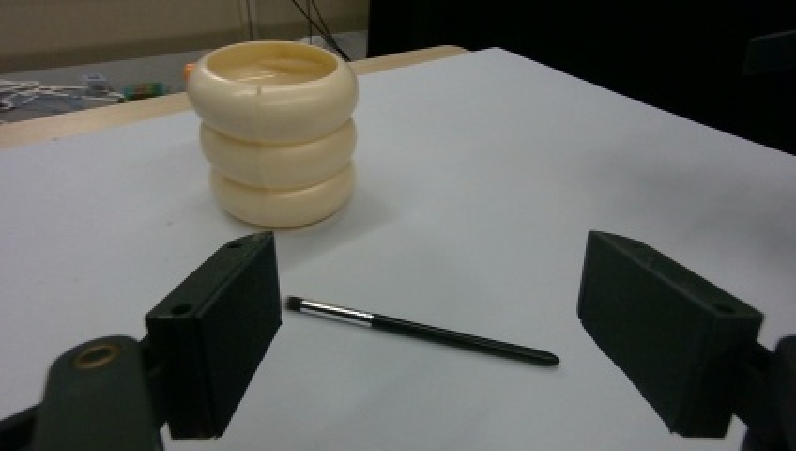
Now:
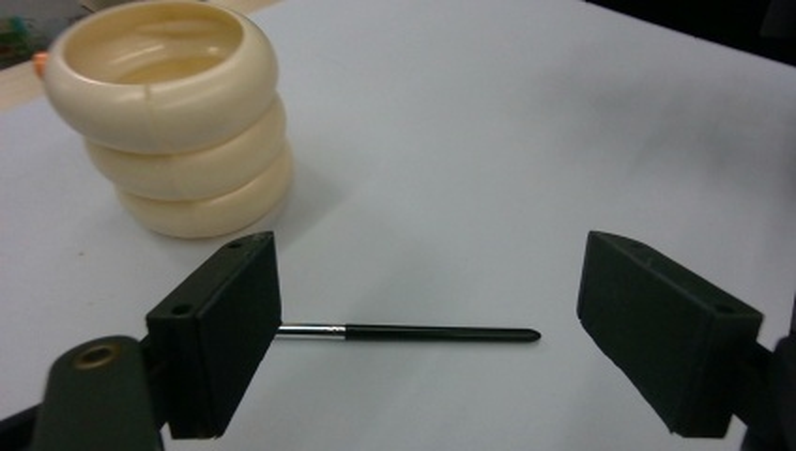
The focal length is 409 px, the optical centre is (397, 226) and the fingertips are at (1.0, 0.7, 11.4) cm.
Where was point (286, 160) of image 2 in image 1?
[349, 177]
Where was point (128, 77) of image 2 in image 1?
[247, 82]
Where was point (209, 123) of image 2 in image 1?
[297, 121]
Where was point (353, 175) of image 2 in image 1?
[406, 201]
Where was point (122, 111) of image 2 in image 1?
[237, 102]
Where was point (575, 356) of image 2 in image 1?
[591, 383]
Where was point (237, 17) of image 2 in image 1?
[335, 56]
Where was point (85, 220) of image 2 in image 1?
[180, 200]
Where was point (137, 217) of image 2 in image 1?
[220, 199]
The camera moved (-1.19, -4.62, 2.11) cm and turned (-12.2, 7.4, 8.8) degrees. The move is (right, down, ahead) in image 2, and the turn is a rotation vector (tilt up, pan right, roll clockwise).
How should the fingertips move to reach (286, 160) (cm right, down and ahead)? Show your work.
Same point in image 1: (349, 177)
Lens distortion: small
With the camera's turn undone = (349, 177) rotated by (12.2, -7.4, -8.8) degrees = (276, 96)
Disparity in y = 96 − 160 = -64 px
Pixels from centre = 96 − 226 = -130 px
Depth = (focal length × move down − pixels from centre × move ahead) ÷ disparity = (409 × (-4.62) − (-130) × 2.11) ÷ (-64) = (-1889.58 − (-274.3)) ÷ (-64) = -1615.28 ÷ (-64) = 25.2 cm
Right of the camera = (x − centre x) × depth ÷ focal length = (286 − 397) × 25.2 ÷ 409 = -6.8 cm
Down from the camera = (y − centre y) × depth ÷ focal length = (160 − 226) × 25.2 ÷ 409 = -4.1 cm
Offset = (right, down, depth) − fingertips = (-6.8, -4.1, 25.2) − (1.0, 0.7, 11.4) = (-7.8, -4.8, 13.8) cm
Would closing now pinch that exact spot? no
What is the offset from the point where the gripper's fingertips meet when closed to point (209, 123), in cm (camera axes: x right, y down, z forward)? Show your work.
Same point in image 1: (297, 121)
Lens distortion: small
With the camera's turn undone = (297, 121) rotated by (12.2, -7.4, -8.8) degrees = (204, 38)
Disparity in y = 38 − 123 = -85 px
Pixels from centre = 38 − 226 = -188 px
Depth = (focal length × move down − pixels from centre × move ahead) ÷ disparity = (409 × (-4.62) − (-188) × 2.11) ÷ (-85) = (-1889.58 − (-396.68)) ÷ (-85) = -1492.9 ÷ (-85) = 17.6 cm
Right of the camera = (x − centre x) × depth ÷ focal length = (209 − 397) × 17.6 ÷ 409 = -8.1 cm
Down from the camera = (y − centre y) × depth ÷ focal length = (123 − 226) × 17.6 ÷ 409 = -4.4 cm
Offset = (right, down, depth) − fingertips = (-8.1, -4.4, 17.6) − (1.0, 0.7, 11.4) = (-9.1, -5.1, 6.2) cm
Would closing now pinch that exact spot? no
